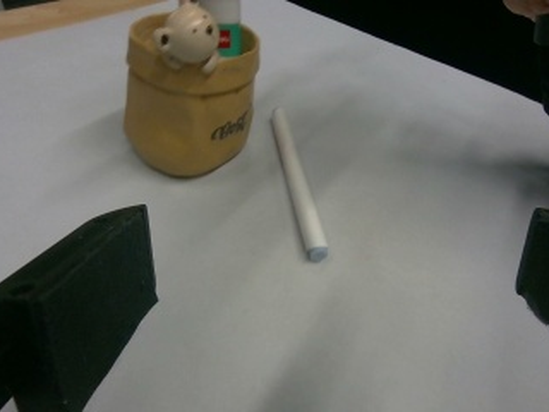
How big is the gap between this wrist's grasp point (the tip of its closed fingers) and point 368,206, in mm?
151

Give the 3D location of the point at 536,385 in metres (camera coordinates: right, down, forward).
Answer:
(0.134, 0.092, 0.180)

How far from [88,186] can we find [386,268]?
0.185 metres

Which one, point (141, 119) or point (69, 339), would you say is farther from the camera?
point (141, 119)

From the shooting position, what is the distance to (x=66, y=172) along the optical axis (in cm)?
23.4

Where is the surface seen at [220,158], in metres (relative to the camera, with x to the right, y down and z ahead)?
(-0.035, -0.031, 0.247)

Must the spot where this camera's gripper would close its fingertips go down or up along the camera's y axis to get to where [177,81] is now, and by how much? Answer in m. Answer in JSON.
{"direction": "up", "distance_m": 0.072}

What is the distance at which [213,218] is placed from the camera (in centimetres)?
22.5

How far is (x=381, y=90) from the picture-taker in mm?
381

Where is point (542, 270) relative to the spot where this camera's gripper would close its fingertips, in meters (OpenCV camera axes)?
(0.039, 0.007, -0.036)

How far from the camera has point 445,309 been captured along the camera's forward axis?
0.671 feet

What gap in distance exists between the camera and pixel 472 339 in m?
0.194

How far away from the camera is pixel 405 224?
0.812 feet

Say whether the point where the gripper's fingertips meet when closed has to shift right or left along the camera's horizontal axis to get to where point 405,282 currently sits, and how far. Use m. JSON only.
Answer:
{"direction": "right", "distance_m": 0.059}

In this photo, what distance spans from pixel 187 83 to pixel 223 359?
0.140 metres

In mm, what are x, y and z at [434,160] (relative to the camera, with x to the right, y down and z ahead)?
(137, -39, 307)

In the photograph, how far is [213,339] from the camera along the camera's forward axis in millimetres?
175

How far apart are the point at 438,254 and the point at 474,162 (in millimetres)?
129

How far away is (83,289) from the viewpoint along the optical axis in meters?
0.066

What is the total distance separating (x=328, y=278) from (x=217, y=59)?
133 mm

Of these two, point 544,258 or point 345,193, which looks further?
point 345,193

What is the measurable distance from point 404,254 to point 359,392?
0.304 feet

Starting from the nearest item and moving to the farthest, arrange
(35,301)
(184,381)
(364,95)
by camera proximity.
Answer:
(35,301) → (184,381) → (364,95)

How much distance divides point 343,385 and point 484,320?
97mm

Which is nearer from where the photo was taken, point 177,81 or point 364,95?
point 177,81

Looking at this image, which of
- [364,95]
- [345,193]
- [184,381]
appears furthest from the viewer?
[364,95]

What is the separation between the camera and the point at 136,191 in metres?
0.231
